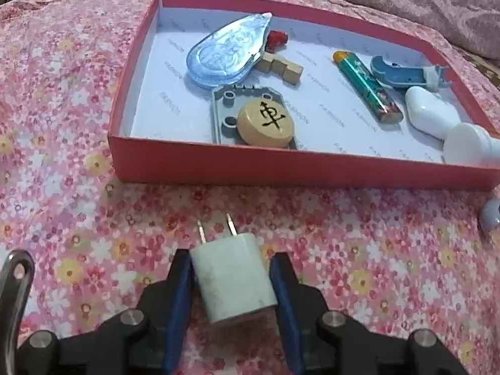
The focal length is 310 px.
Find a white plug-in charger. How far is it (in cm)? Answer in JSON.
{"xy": [234, 282], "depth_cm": 10.0}
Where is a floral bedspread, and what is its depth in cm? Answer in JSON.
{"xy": [17, 88], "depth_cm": 17.9}
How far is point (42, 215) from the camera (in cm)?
13.1
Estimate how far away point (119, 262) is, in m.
0.13
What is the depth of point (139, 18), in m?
0.26
